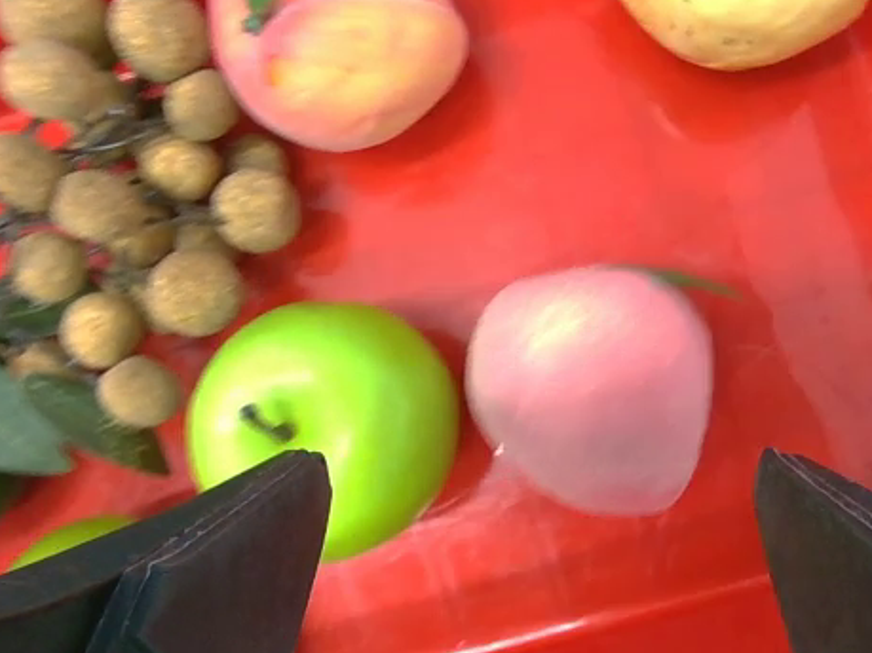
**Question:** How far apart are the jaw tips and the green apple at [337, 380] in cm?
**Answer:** ~8 cm

